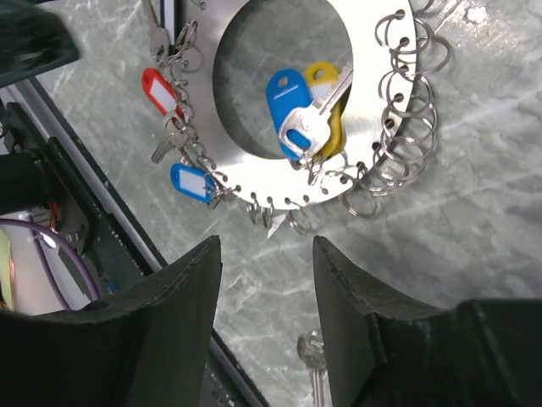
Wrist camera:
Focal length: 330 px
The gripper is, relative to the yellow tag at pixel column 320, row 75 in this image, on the left.
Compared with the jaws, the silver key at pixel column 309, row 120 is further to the right in the image.
